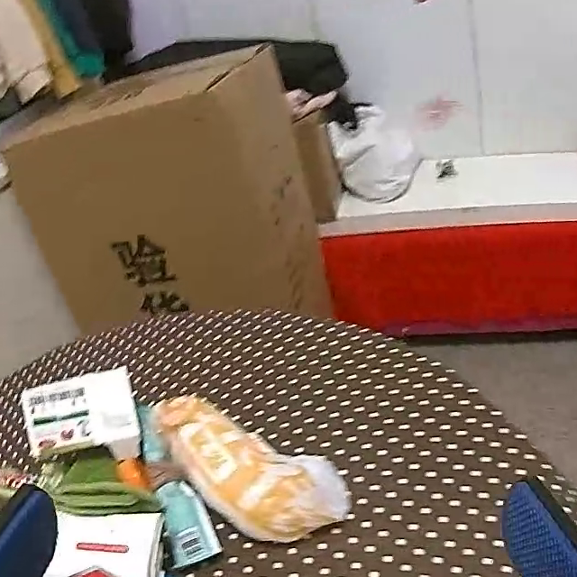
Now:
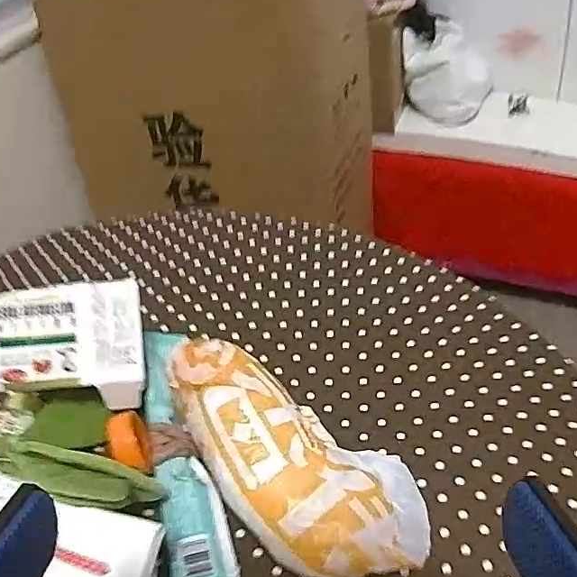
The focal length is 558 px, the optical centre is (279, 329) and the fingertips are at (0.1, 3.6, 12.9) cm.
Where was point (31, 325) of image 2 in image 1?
[55, 407]
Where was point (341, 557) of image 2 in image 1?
[282, 518]
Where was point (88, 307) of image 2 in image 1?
[95, 390]
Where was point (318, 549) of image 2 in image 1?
[266, 516]
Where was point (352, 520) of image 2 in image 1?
[285, 494]
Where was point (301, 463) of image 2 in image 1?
[248, 463]
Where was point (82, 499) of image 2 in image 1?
[103, 507]
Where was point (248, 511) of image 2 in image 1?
[218, 502]
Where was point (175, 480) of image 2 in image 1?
[169, 497]
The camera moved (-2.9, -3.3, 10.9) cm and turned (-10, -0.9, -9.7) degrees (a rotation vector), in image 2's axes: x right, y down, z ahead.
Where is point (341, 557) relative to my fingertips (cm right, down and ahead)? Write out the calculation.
Same point in image 1: (282, 518)
Lens distortion: significant, but it mostly cancels in the depth
Corrected for the turn = (282, 518) rotated by (10, 0.9, 9.7) degrees = (268, 414)
Shift in y = 414 − 557 = -143 px
Pixels from centre = 414 − 329 = 85 px
Depth = (focal length × move down − pixels from centre × move ahead) ÷ shift = (558 × (-3.3) − 85 × 10.9) ÷ (-143) = (-1841.4 − 926.5) ÷ (-143) = -2767.9 ÷ (-143) = 19.4 cm
Right of the camera ≈ 2.3 cm
Down from the camera ≈ 8.5 cm
Offset = (right, down, depth) − fingertips = (2.3, 8.5, 19.4) − (0.1, 3.6, 12.9) = (2.2, 4.9, 6.5) cm
Between the fingers? no
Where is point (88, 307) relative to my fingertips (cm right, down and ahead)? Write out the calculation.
Same point in image 1: (95, 390)
Lens distortion: small
Corrected for the turn = (95, 390) rotated by (10, 0.9, 9.7) degrees = (105, 262)
Shift in y = 262 − 307 = -45 px
Pixels from centre = 262 − 329 = -67 px
Depth = (focal length × move down − pixels from centre × move ahead) ÷ shift = (558 × (-3.3) − (-67) × 10.9) ÷ (-45) = (-1841.4 − (-730.3)) ÷ (-45) = -1111.1 ÷ (-45) = 24.7 cm
Right of the camera ≈ -8.8 cm
Down from the camera ≈ -1.0 cm
Offset = (right, down, depth) − fingertips = (-8.8, -1.0, 24.7) − (0.1, 3.6, 12.9) = (-8.9, -4.6, 11.8) cm
Between the fingers? no
